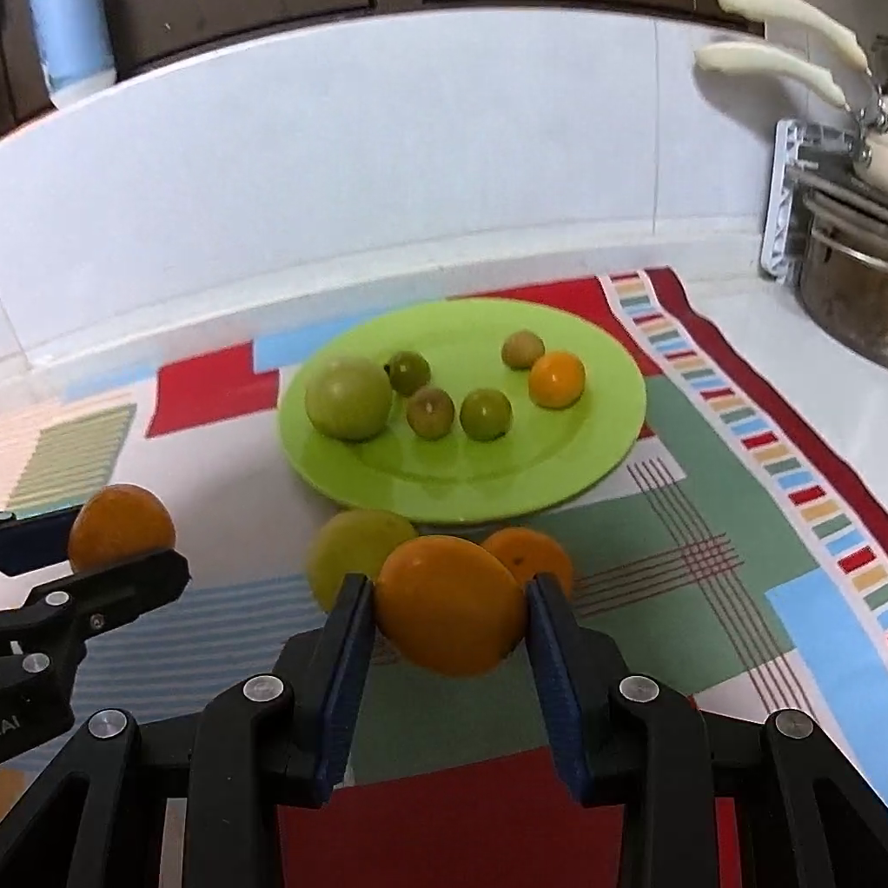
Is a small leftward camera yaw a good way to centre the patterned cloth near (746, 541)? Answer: No
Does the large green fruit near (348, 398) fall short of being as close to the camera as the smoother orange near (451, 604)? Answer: Yes
